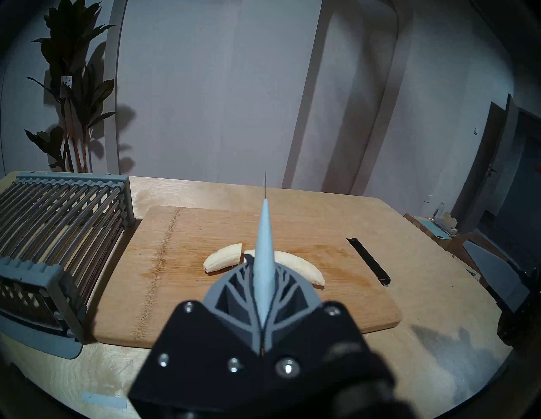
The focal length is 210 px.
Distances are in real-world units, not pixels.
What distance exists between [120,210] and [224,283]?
29.0cm

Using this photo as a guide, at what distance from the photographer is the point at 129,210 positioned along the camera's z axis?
0.32 metres

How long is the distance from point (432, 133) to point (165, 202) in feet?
7.38

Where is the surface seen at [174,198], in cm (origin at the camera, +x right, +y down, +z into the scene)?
(-20.3, -2.1, 45.4)

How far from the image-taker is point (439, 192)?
232.8cm

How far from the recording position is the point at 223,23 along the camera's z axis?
1.19 m

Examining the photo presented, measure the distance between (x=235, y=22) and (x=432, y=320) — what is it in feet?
5.75

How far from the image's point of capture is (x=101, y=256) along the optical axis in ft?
0.76

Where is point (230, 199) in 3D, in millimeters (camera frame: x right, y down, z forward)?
(-83, -20, 496)

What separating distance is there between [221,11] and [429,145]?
6.719 ft

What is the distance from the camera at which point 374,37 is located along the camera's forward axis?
1379 mm

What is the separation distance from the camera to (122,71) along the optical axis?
1.20 m

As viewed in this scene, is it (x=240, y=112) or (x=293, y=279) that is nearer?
(x=293, y=279)

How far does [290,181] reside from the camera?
72.94 inches

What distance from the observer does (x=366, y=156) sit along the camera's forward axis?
180.5 cm

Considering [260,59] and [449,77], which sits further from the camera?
[449,77]

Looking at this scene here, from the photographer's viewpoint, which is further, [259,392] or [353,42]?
[353,42]

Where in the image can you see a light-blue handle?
[264,233]
